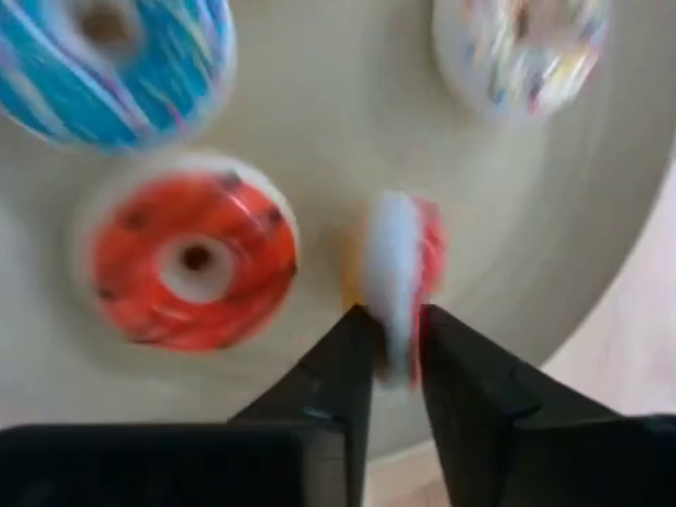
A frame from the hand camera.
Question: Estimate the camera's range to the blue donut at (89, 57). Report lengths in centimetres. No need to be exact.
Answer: 8 cm, roughly.

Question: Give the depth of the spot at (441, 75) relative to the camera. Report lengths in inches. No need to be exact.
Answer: It's 5 in away.

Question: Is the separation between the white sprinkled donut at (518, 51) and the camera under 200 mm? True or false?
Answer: true

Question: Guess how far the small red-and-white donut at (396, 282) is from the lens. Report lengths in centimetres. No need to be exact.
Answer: The depth is 10 cm.

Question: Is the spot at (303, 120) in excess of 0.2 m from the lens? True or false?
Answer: false

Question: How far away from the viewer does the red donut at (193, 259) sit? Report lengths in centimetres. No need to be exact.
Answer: Depth: 10 cm.

